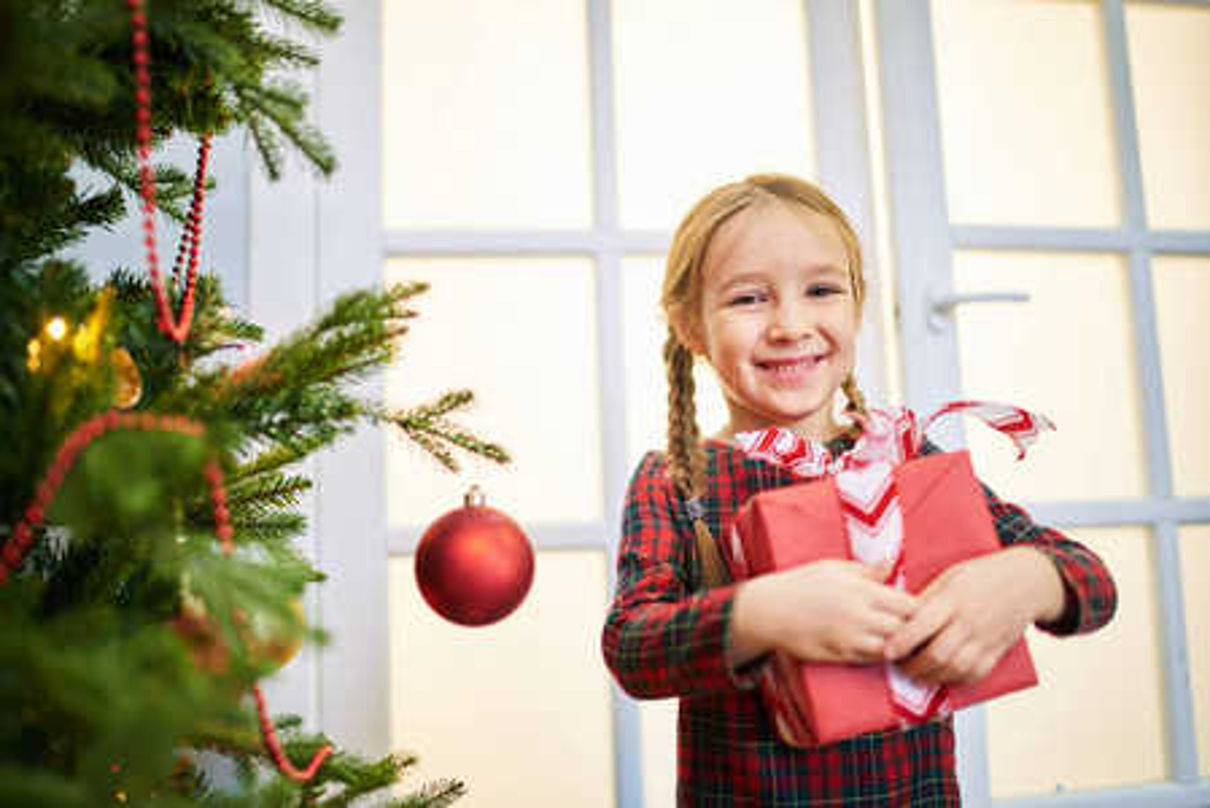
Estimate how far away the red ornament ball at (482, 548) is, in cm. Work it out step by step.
Edge pixels: (431, 610), (517, 523)
Real size ≈ 11.8 cm
Size in the image = √((517 - 431)² + (610 - 523)²) = 122 px
Focal length ≈ 1000 px
Depth = focal length · real size / size in the image = 1000 · 11.8 / 122 = 96.7 cm
